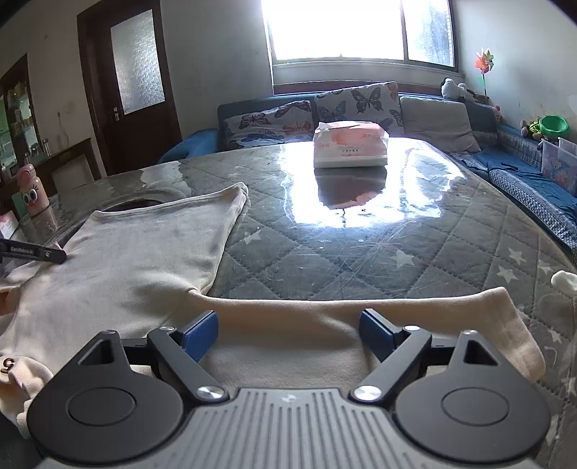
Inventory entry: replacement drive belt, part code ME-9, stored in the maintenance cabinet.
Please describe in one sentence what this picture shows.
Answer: The picture shows a black gripper in front of a brown and white cloth spread on a dark, star-patterned surface, with a blue sofa and cushions in the background.
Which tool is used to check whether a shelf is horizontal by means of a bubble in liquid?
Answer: A spirit level
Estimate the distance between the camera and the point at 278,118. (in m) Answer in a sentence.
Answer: The depth is 1.629 meters.
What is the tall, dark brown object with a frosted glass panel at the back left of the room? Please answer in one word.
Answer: Door
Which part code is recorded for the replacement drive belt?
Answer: ME-9
